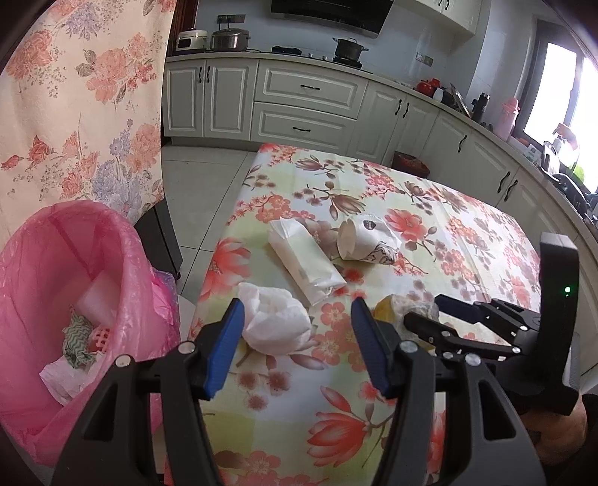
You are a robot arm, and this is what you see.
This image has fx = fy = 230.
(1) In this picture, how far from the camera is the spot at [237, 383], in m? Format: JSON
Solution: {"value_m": 0.16}
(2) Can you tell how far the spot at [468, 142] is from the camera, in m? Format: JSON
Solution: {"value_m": 1.00}
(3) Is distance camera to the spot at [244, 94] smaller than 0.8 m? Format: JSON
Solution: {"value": false}
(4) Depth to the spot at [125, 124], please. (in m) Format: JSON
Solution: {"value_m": 0.33}
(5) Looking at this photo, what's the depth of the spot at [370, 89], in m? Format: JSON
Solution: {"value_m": 1.25}
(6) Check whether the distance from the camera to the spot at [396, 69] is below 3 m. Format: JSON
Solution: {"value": true}
